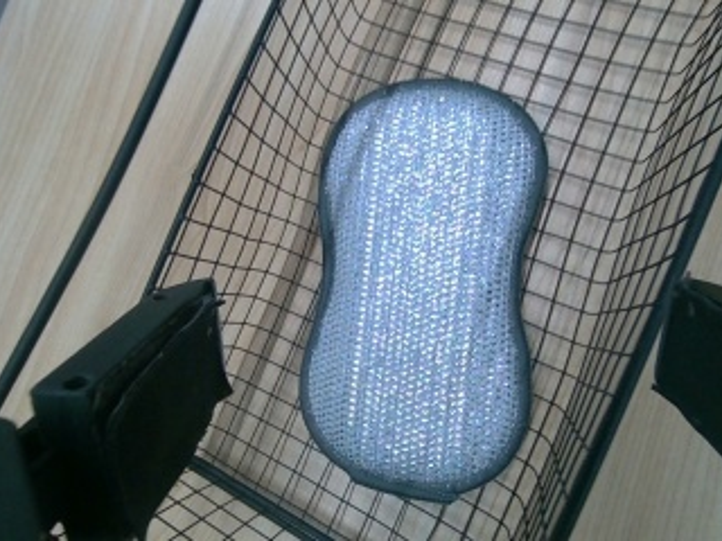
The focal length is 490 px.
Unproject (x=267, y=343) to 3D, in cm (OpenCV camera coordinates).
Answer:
(-4.3, 3.4, 23.2)

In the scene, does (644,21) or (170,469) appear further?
(644,21)

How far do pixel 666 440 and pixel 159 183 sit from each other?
0.881ft

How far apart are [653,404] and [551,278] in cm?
6.3

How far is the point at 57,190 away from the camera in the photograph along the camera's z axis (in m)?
0.292

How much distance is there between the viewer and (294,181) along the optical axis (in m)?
0.242

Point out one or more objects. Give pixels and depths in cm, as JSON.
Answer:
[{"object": "basket", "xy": [247, 204], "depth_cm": 24.8}]

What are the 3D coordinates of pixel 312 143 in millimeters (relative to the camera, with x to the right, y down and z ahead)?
(-23, -62, 241)

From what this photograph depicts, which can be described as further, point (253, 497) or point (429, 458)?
point (253, 497)

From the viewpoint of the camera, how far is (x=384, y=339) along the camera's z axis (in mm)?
199

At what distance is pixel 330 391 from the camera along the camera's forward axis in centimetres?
20.5

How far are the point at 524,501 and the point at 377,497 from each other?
62mm

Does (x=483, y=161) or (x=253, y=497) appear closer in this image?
(x=483, y=161)

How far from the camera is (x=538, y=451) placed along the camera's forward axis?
19.7 centimetres

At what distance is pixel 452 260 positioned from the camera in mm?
195

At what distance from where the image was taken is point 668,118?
19.5 centimetres

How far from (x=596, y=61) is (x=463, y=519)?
203mm

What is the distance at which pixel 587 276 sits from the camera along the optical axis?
0.199 m
